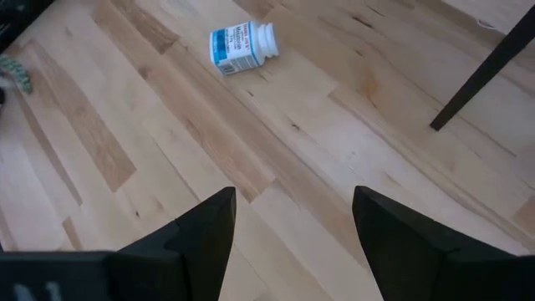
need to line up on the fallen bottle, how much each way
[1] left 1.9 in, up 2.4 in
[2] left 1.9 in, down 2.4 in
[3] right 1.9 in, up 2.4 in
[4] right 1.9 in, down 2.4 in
[1] left 1.9 in, up 2.4 in
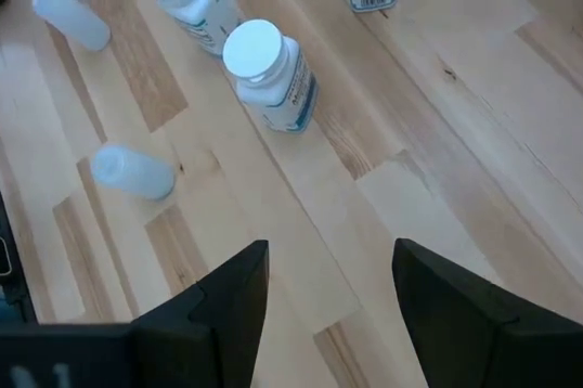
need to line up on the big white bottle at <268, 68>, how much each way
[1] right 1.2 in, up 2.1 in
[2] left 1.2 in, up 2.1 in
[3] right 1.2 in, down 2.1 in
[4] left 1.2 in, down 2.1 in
[2] left 1.2 in, up 2.1 in
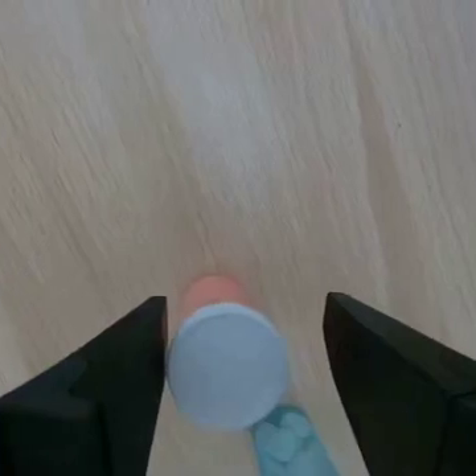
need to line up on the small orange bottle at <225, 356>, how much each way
Left 0.2 in, down 0.5 in
